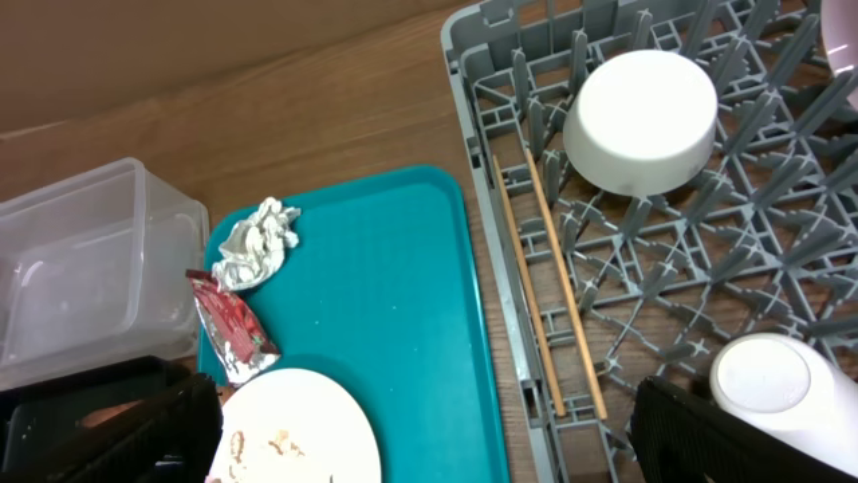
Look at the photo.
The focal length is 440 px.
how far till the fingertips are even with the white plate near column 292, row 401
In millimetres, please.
240 mm

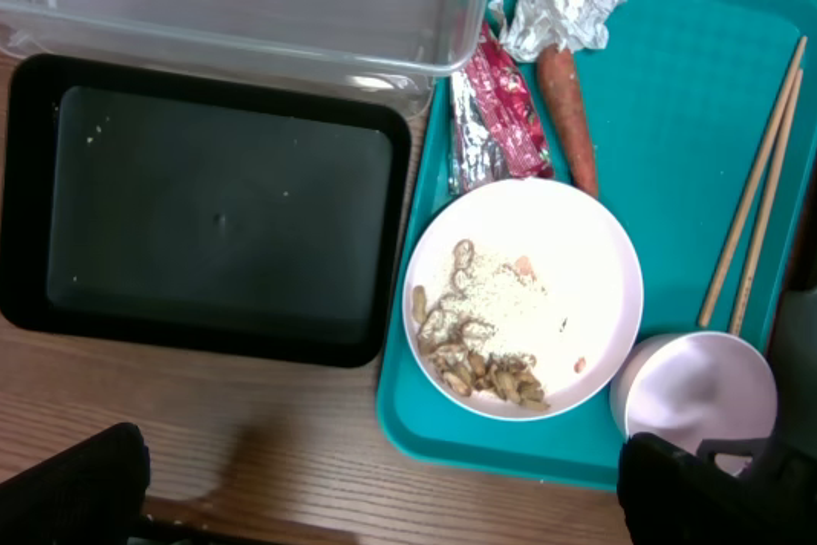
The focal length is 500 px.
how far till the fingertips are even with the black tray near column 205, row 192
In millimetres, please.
294 mm

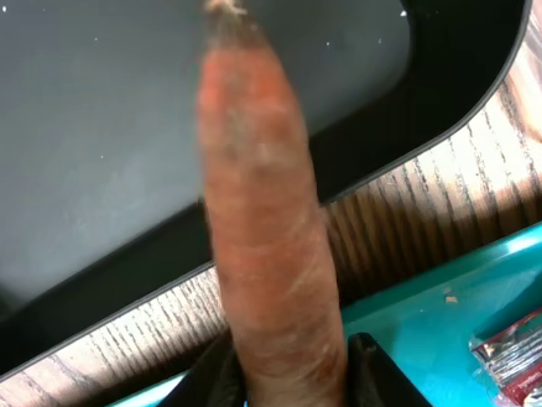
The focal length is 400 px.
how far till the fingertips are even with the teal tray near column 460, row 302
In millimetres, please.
23 mm

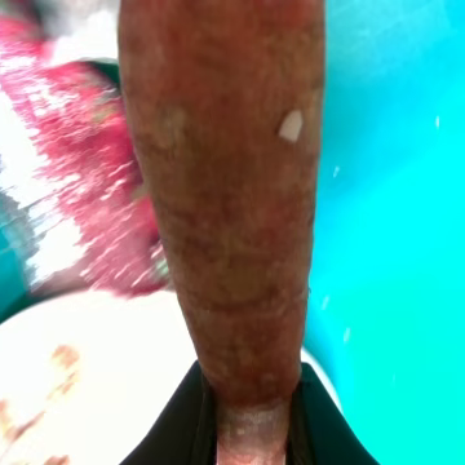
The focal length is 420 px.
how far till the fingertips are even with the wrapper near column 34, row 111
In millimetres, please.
58 mm

